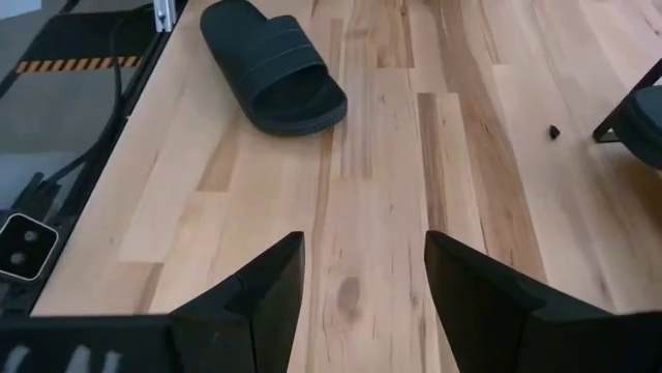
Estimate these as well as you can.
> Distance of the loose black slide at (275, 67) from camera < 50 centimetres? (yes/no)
Yes.
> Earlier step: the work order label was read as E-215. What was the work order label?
The work order label was E-215.
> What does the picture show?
A gripper's view of a wooden surface with a dark slide sandal lying on it.
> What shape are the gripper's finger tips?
They are angular and taper upward to blunt points.
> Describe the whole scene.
A light wooden surface with darker streaks fills most of the view, with a dark slide sandal near the top and a tiny dark bit toward the right. Two black gripper fingers reach in from the bottom, and a dark rounded object is cut off at the right edge. On the left, beyond the surface's edge, there are a black cable and an orange and black striped strip.
